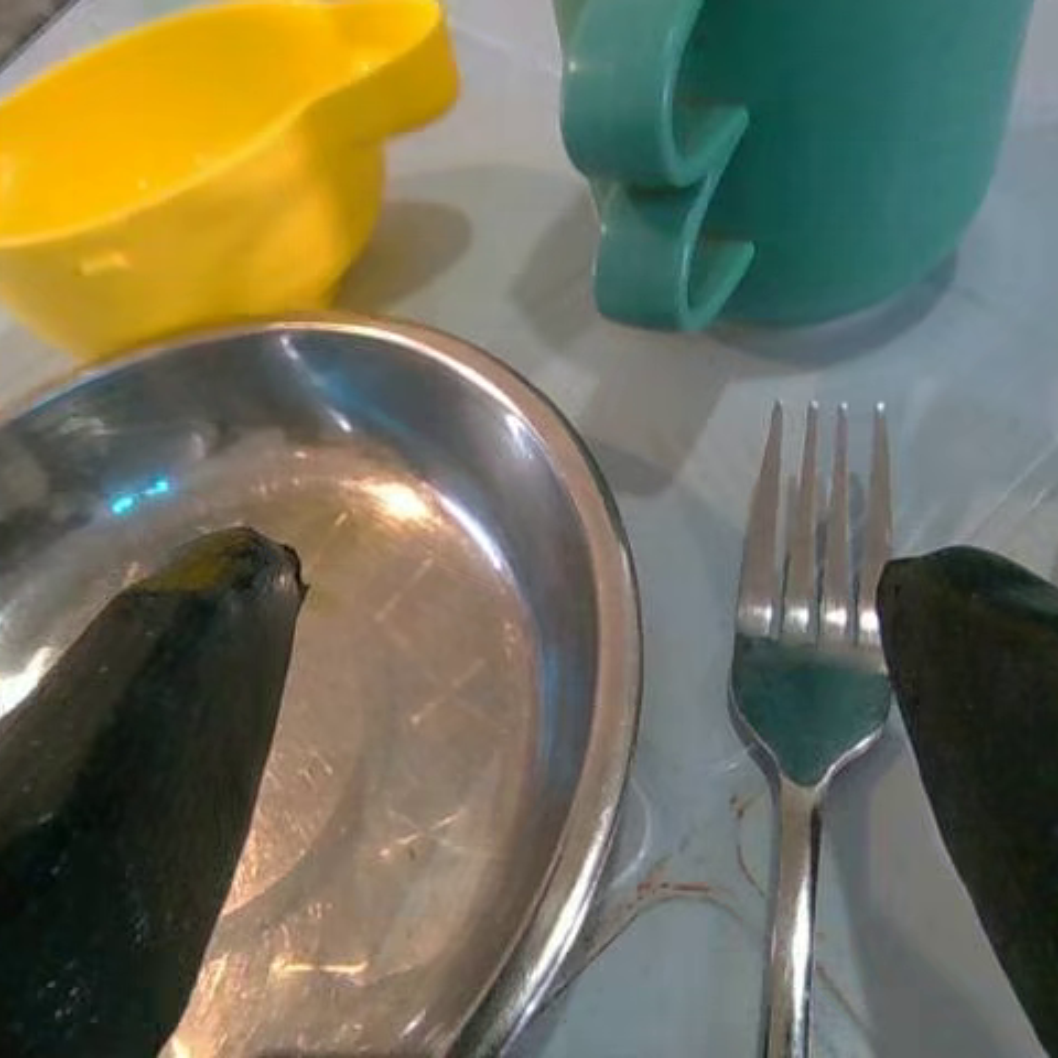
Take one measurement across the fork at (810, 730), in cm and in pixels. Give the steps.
Real span ≈ 1.7 cm
Opposite edges: (750, 730), (880, 730)
Span in the image = 880 - 750 = 130 px
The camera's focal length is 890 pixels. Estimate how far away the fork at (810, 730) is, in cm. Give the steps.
Distance = focal length × real span / span in the image = 890 × 1.7 / 130 = 11.6 cm
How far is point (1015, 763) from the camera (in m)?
0.07
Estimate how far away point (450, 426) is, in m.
0.16
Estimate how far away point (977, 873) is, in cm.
7.9
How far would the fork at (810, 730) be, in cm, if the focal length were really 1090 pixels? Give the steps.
Distance = focal length × real span / span in the image = 1090 × 1.7 / 130 = 14.3 cm
